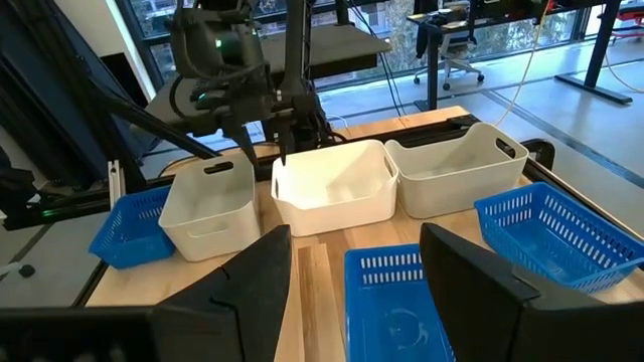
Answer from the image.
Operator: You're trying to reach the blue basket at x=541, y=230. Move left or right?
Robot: Right.
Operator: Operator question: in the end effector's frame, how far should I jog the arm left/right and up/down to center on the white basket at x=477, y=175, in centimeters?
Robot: 20.3 cm right; 10.2 cm down.
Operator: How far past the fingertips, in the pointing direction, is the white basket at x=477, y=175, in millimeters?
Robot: 345 mm.
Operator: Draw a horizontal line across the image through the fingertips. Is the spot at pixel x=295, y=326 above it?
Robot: No.
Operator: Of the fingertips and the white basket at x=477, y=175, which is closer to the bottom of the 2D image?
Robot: The fingertips.
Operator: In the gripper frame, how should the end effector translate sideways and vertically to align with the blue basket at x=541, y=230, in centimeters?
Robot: 28.5 cm right; 16.7 cm down.
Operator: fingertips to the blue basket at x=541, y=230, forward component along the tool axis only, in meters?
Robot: 0.301 m.
